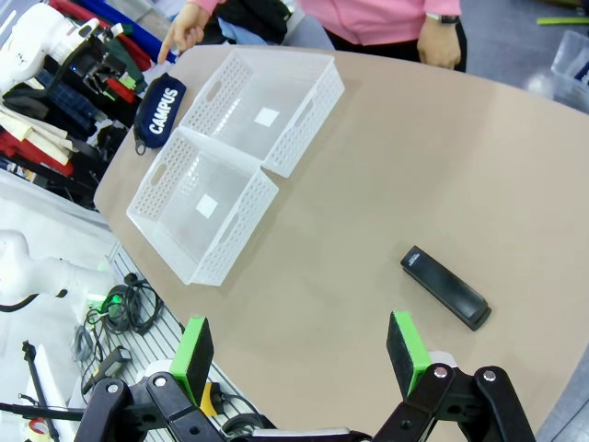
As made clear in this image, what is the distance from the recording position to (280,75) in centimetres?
63.9

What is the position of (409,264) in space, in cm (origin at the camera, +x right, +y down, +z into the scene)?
(13.1, 4.2, 36.3)

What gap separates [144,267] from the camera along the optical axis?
0.672 metres

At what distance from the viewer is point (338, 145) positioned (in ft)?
1.694

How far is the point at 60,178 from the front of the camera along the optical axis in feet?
6.361

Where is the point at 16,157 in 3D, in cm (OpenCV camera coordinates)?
(-169.8, -42.8, 148.8)

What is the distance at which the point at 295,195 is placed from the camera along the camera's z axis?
52.7 centimetres

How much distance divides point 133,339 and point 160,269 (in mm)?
344

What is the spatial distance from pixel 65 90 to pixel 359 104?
1733 millimetres

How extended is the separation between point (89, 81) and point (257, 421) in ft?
2.711

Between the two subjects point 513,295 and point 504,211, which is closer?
point 513,295

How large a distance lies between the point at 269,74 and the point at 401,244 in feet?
1.524

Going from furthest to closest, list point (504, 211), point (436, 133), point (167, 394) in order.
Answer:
point (436, 133)
point (504, 211)
point (167, 394)

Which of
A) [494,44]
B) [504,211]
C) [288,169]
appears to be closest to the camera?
[504,211]

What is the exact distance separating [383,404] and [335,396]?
0.064m

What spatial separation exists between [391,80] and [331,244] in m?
0.294

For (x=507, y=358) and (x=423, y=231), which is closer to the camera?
(x=507, y=358)

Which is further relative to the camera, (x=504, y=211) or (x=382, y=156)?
(x=382, y=156)

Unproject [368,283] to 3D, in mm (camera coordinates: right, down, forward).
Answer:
(95, 72, 421)

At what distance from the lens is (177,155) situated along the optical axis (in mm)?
671

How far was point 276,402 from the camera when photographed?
1.393ft

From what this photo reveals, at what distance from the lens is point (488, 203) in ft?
1.215

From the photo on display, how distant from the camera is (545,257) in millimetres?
313
